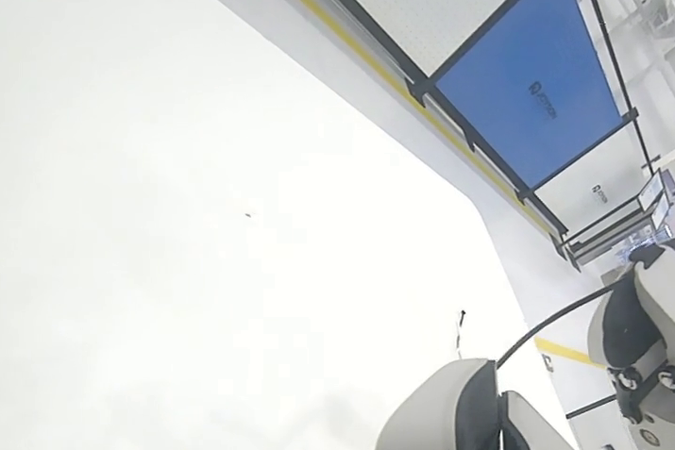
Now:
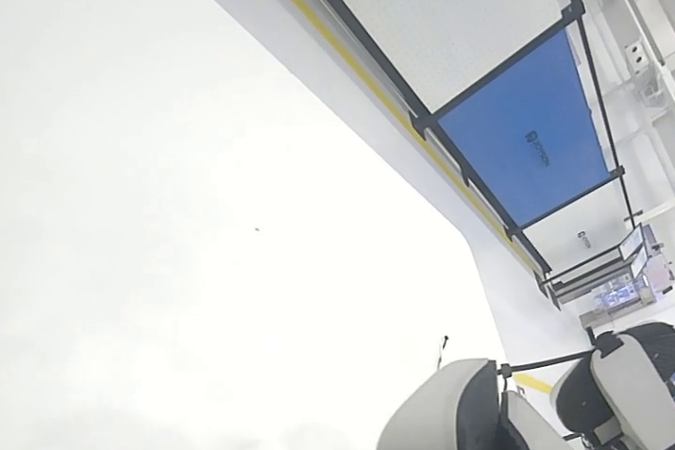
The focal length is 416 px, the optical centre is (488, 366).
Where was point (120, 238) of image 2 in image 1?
[102, 239]
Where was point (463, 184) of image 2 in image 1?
[468, 149]
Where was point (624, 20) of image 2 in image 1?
out of view
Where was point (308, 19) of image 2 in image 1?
out of view
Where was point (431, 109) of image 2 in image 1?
[428, 73]
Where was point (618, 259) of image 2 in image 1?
[638, 211]
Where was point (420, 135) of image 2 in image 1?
[419, 102]
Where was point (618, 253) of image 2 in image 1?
[637, 204]
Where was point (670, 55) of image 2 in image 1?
out of view
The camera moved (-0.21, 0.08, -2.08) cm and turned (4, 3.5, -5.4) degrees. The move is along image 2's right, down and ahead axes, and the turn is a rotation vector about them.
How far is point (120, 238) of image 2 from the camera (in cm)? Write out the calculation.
Same point in image 1: (102, 239)
Lens distortion: small
Without the rotation = (102, 239) rotated by (-4, -3.5, 5.4) degrees = (75, 226)
Parallax in x = 75 - 120 = -45 px
Pixels from centre = 75 - 488 = -413 px
Depth = (focal length * move right - pixels from centre * move ahead) / parallax = (416 * (-0.21) - (-413) * (-2.08)) / (-45) = (-87.36 - 859.04) / (-45) = -946.4 / (-45) = 21.0 cm
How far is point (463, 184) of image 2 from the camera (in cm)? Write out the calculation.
Same point in image 1: (468, 149)
Lens distortion: small
Without the rotation = (468, 149) rotated by (-4, -3.5, 5.4) degrees = (462, 182)
Parallax in y = 182 - 184 = -2 px, too small to triangulate
Depth by eye ~ 265.2 cm
